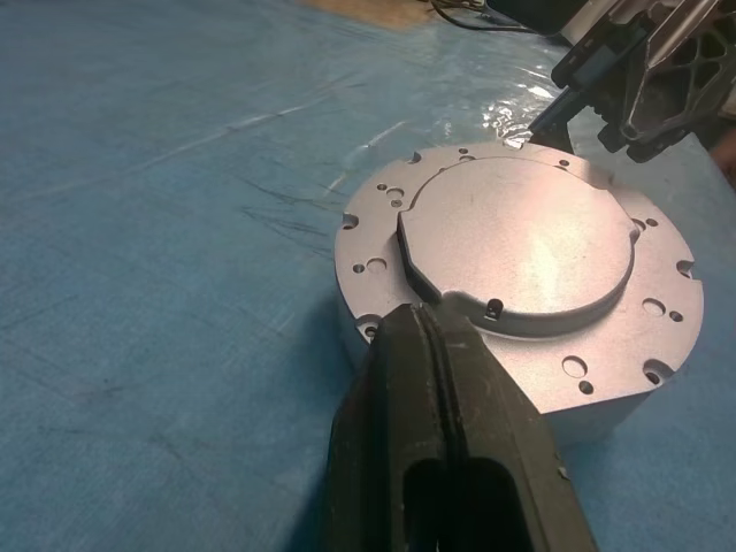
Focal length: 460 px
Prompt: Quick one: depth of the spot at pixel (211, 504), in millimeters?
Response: The camera is 98 mm from the spot at pixel (211, 504).

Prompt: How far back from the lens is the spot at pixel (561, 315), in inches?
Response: It's 4.0 in away.

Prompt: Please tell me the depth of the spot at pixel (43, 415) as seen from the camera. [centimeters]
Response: I'd say 10.6 cm.

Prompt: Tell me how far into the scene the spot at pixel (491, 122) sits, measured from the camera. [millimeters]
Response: I'd estimate 336 mm.

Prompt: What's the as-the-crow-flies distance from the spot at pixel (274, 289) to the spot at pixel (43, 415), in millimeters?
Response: About 72 mm apart.

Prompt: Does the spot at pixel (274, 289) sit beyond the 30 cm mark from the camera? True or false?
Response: false

